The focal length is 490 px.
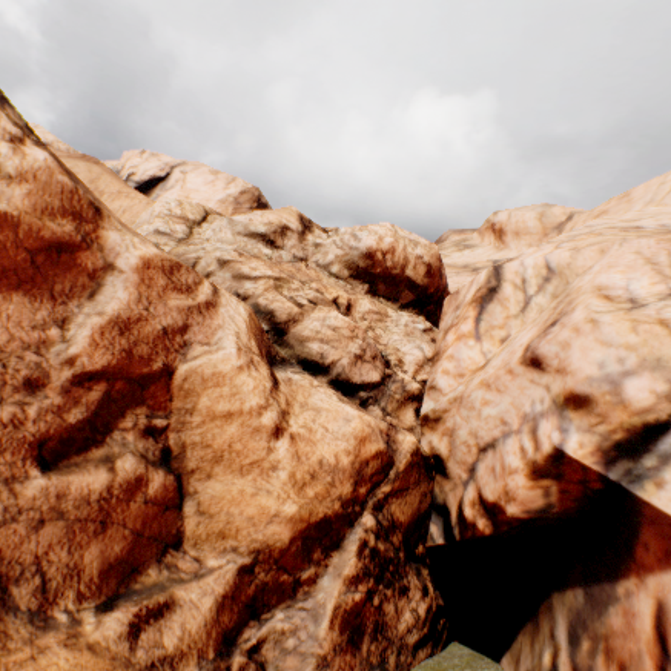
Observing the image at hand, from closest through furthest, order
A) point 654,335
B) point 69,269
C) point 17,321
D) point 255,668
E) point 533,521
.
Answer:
point 654,335
point 17,321
point 69,269
point 533,521
point 255,668

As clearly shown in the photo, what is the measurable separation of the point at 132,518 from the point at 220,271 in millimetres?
5475

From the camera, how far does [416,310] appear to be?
13.9m

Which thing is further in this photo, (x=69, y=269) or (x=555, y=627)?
(x=555, y=627)

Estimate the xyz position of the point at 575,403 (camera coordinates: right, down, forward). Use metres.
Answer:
(3.27, 0.92, 6.52)

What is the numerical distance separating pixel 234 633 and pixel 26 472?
4.30 m

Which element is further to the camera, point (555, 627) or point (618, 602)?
point (555, 627)

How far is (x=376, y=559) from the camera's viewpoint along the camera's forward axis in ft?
30.4

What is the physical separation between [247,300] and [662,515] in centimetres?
795

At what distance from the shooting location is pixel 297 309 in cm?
1031

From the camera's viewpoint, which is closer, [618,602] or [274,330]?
[618,602]

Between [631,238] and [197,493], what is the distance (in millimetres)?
8684

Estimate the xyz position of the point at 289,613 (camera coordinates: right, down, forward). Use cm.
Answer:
(-80, 491, 869)

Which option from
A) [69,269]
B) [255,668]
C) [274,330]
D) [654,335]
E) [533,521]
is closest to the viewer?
[654,335]

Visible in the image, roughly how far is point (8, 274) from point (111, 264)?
50.3 inches

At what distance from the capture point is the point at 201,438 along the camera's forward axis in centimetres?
801

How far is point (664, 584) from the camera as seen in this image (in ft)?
17.4

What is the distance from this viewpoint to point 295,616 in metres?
8.67

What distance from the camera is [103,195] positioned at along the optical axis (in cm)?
1775

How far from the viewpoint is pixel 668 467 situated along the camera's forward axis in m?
5.19

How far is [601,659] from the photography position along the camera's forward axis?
244 inches

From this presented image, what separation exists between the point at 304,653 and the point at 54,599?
166 inches

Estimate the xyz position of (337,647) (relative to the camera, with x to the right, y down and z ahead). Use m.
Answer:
(0.04, 5.48, 8.60)
